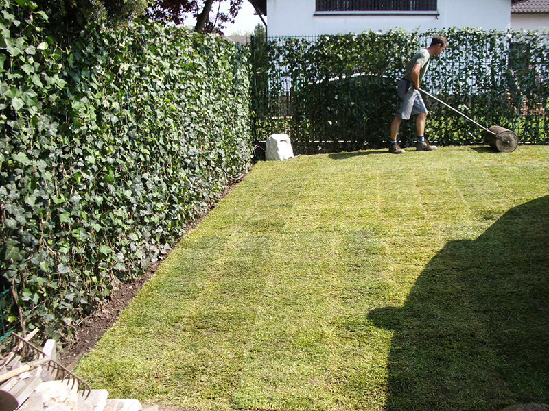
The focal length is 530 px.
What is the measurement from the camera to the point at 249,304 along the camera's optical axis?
471cm

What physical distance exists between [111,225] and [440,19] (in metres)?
20.7

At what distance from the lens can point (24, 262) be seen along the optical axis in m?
3.45

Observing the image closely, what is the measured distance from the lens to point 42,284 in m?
3.64

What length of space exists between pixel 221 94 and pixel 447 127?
5.38 metres

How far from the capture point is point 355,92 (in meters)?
11.0

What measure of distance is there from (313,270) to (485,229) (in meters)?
2.22

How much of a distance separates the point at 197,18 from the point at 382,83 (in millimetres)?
4944

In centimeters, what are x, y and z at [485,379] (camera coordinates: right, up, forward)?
(137, -113, 344)

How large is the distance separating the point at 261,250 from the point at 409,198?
260 cm

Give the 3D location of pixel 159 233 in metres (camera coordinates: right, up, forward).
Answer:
(-1.25, -0.30, 5.75)

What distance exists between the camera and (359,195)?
7723mm

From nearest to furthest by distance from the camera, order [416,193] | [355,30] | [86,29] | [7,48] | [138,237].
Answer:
1. [7,48]
2. [86,29]
3. [138,237]
4. [416,193]
5. [355,30]

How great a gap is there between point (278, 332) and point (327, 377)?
2.34ft

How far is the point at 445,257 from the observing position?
17.8 feet

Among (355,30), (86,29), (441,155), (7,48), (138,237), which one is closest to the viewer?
(7,48)

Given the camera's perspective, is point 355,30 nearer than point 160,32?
No

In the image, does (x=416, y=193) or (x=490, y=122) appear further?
(x=490, y=122)

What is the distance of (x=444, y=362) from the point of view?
3.67 metres

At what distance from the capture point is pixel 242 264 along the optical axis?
18.4 ft

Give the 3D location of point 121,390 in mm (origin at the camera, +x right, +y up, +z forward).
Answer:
(-1037, -1256, 3586)

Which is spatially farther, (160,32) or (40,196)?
(160,32)

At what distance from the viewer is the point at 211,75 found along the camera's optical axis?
7.62m
